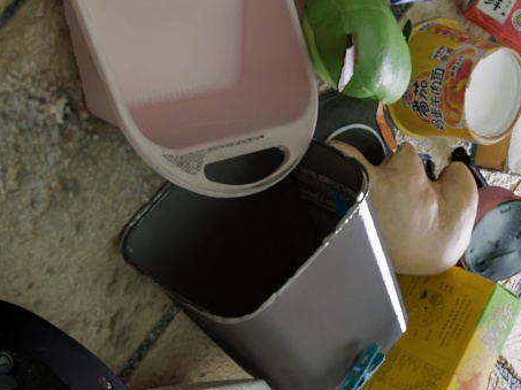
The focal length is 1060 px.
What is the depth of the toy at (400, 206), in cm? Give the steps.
Endpoints: (328, 141), (456, 263)
Real size ~ 19.2 cm
Apparent size = sqrt((456 - 328)**2 + (263 - 141)**2) = 177 px
Depth = focal length * real size / apparent size = 1060 * 19.2 / 177 = 115.0 cm
